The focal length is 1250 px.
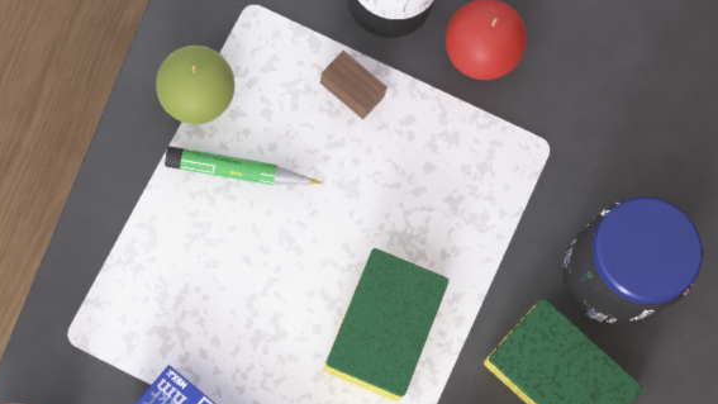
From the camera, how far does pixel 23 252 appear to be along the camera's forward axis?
1.73 m

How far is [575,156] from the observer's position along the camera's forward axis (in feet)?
3.54

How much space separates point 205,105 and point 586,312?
13.88 inches

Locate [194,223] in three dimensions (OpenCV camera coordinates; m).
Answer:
(-0.136, 0.018, 1.031)

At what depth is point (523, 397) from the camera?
100.8cm

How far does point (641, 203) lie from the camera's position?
970mm

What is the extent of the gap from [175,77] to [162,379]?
0.24 meters

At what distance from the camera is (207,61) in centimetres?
100.8

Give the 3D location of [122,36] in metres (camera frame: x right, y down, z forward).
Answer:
(-0.349, -0.245, 1.827)

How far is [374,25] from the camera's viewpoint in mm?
1076

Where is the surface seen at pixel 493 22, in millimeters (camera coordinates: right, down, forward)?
(110, -147, 1030)

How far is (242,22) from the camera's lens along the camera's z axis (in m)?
1.08

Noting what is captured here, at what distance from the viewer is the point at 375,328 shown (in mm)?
981

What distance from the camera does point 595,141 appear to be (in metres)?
1.08

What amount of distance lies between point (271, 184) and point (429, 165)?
0.447 feet
